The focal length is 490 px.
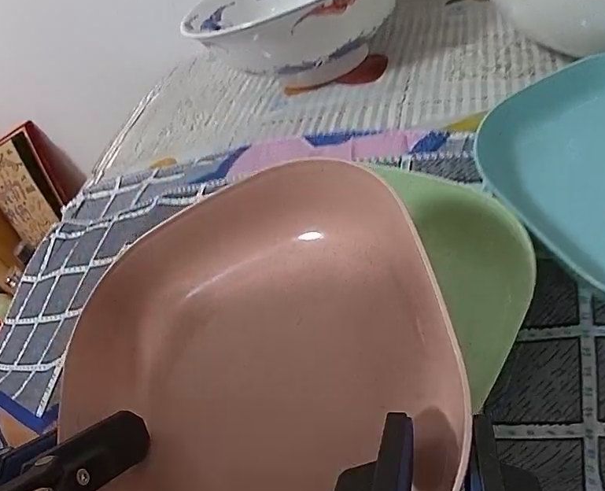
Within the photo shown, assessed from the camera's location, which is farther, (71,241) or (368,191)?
(71,241)

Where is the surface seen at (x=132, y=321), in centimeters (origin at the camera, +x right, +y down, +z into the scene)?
(-7.2, 2.9, 19.2)

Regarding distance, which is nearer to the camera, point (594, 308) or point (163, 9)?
point (594, 308)

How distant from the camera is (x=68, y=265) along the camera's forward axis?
33.2 centimetres

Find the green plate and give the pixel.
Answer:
(474,282)

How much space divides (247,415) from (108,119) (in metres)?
0.587

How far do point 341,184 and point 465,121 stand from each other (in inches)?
5.31

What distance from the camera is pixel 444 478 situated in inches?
4.00

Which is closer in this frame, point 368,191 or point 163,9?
point 368,191

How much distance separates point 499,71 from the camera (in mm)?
289

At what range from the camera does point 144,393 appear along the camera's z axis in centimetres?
18.0

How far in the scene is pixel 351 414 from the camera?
0.135 metres

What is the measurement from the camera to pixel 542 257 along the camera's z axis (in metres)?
0.185

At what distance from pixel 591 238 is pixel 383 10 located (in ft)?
0.730

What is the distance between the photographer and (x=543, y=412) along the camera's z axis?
149 mm

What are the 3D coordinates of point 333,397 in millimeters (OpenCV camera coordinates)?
(8, 45, 141)

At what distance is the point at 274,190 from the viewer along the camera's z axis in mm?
174

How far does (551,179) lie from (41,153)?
724 mm
